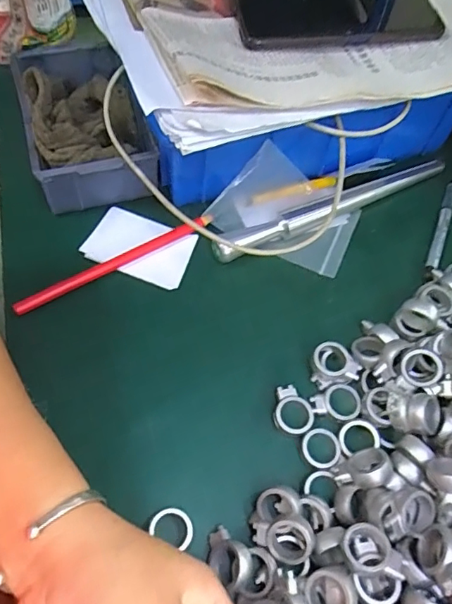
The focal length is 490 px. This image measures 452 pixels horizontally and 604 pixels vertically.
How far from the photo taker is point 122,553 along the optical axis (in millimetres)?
208

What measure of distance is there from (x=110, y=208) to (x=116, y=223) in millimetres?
16

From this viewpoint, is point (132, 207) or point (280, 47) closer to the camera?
point (280, 47)

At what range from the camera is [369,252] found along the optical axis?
16.45 inches

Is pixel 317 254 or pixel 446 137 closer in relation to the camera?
pixel 317 254

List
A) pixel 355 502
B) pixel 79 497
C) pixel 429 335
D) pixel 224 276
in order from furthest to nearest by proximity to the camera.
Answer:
pixel 224 276, pixel 429 335, pixel 355 502, pixel 79 497

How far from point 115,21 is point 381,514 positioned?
1.306 feet

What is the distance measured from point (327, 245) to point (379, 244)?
0.160 ft

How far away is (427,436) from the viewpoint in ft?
1.048

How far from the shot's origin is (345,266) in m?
0.407

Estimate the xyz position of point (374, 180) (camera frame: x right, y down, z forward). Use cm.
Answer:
(13.1, -10.7, 43.2)

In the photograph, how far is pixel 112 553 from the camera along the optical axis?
208 mm

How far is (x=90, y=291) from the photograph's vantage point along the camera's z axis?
1.225 ft

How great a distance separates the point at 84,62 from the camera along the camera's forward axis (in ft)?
1.443

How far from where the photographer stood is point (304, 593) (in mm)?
264

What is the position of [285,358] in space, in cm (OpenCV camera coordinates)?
(4.4, 4.1, 36.2)

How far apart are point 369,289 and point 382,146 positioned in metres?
0.133

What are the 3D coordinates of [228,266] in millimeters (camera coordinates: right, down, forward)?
(2, -29, 396)

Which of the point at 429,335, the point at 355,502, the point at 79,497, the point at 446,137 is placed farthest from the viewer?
the point at 446,137

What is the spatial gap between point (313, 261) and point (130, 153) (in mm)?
169

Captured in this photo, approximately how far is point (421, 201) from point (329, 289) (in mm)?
132

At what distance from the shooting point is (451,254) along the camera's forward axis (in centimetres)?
41.3

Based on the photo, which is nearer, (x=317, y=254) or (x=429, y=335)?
(x=429, y=335)
